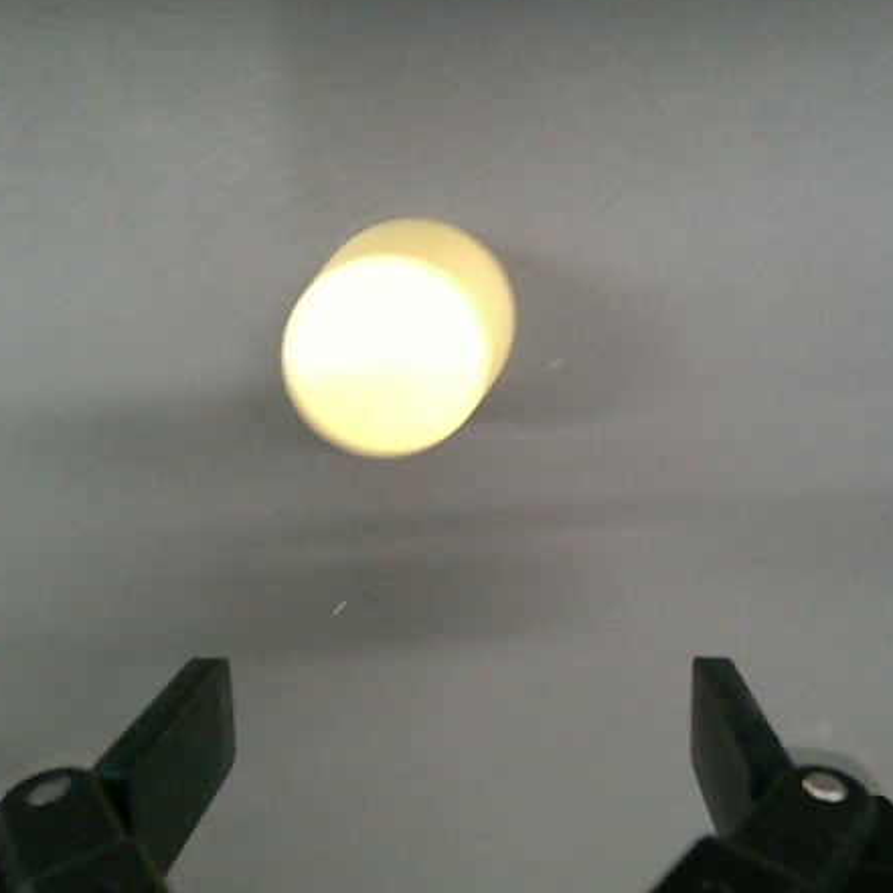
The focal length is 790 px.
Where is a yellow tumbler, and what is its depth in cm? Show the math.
Position in the image: (395, 337)
Edges: (316, 274), (481, 401)
Size in pixels = √((481 − 316)² + (401 − 274)²) = 208 px
Physical size ≈ 5.7 cm
Distance = focal length × physical size / size in pixels = 790 × 5.7 / 208 = 21.6 cm
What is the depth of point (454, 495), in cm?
31.5
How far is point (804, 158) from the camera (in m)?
0.287
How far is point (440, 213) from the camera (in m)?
0.290
